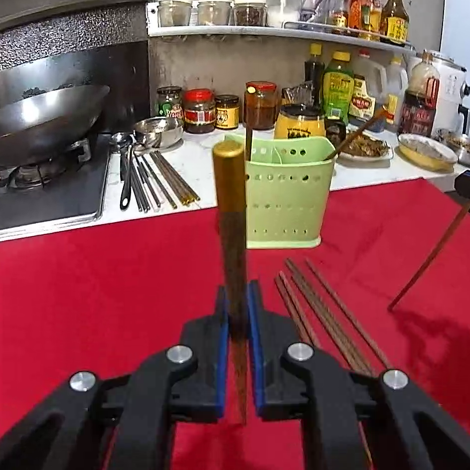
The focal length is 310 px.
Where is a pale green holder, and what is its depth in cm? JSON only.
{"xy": [289, 176], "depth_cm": 35.8}
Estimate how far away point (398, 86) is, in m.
0.832
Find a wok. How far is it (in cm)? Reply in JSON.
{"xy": [34, 128], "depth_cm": 41.1}
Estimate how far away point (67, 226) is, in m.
0.443
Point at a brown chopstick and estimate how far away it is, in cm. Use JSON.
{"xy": [350, 315], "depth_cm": 31.8}
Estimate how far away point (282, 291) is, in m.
0.353
